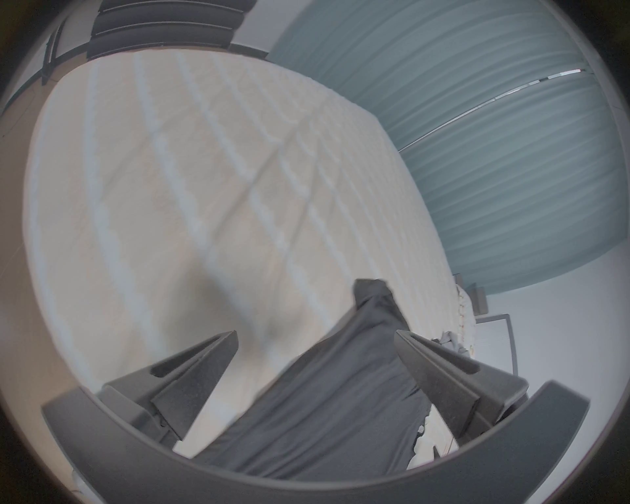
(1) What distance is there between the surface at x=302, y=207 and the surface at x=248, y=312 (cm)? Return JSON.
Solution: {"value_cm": 14.7}
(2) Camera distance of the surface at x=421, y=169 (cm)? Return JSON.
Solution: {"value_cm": 112.3}
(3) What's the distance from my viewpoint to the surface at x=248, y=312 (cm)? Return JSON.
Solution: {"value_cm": 14.8}
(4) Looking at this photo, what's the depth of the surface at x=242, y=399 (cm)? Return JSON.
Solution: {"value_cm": 11.7}
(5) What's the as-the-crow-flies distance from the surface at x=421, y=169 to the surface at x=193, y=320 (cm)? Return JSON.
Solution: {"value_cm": 155.0}
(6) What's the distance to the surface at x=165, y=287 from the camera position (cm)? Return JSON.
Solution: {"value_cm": 10.7}
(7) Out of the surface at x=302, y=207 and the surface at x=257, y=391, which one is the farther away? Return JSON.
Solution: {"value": "surface at x=302, y=207"}
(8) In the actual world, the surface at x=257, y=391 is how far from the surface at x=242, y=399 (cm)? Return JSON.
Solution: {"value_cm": 1.6}
